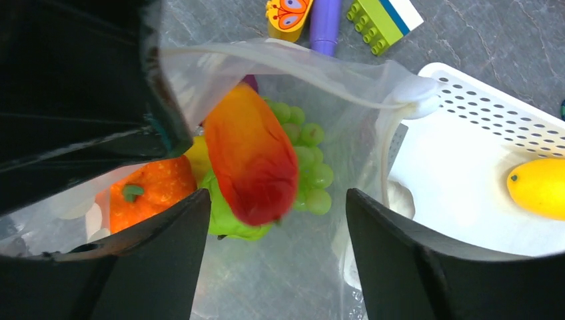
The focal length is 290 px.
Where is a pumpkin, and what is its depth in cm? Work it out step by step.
Pixel: (159, 185)
Edges: (110, 208), (190, 171)
Size in pixels = √((190 - 110)² + (208 - 171)²) = 88 px
Physical size ≈ 6.2 cm
Distance from the camera = focal length × physical size / size in pixels = 290 × 6.2 / 88 = 20.4 cm
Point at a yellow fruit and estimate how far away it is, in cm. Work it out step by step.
Pixel: (536, 179)
Edges: (535, 160), (535, 213)
Size in pixels = 213 - 160 = 53 px
Physical size ≈ 5.7 cm
Distance from the camera = focal length × physical size / size in pixels = 290 × 5.7 / 53 = 31.2 cm
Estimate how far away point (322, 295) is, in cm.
32.2
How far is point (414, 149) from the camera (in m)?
0.331
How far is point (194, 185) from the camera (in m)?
0.232
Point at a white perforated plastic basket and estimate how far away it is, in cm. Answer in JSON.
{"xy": [487, 133], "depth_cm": 32.6}
